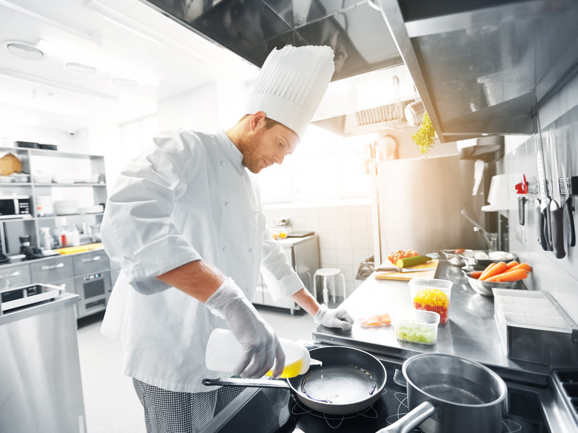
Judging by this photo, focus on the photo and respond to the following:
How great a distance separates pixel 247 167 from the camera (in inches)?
47.3

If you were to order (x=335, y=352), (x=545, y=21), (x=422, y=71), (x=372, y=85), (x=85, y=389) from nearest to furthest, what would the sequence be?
1. (x=545, y=21)
2. (x=422, y=71)
3. (x=335, y=352)
4. (x=372, y=85)
5. (x=85, y=389)

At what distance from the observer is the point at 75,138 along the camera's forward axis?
6.12m

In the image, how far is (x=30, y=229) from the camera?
3.68 m

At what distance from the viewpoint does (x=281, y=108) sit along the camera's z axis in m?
1.09

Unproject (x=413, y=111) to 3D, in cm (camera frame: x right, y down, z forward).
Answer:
(74, -62, 183)

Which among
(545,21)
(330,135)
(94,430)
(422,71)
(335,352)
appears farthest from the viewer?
(330,135)

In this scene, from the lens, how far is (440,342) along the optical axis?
3.42ft

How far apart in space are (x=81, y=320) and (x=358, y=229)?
3.69 meters

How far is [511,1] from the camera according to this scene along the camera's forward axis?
1.44 ft

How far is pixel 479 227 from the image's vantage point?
239cm

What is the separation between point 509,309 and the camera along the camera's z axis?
1019mm

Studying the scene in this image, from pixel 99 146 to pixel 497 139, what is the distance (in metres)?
6.33

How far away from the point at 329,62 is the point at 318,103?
15 cm

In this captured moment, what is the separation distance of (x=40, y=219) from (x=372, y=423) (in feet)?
15.8

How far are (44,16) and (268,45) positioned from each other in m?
2.81

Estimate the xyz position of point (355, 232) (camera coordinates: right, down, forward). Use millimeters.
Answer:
(833, 199, 3864)

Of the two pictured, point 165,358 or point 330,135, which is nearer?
point 165,358

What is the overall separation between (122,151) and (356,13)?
6.10 metres

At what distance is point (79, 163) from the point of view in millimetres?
6259

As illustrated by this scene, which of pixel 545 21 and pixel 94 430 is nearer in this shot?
pixel 545 21

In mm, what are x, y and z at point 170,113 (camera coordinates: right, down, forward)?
(-1739, -1512, 4487)

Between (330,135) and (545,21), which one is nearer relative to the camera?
(545,21)
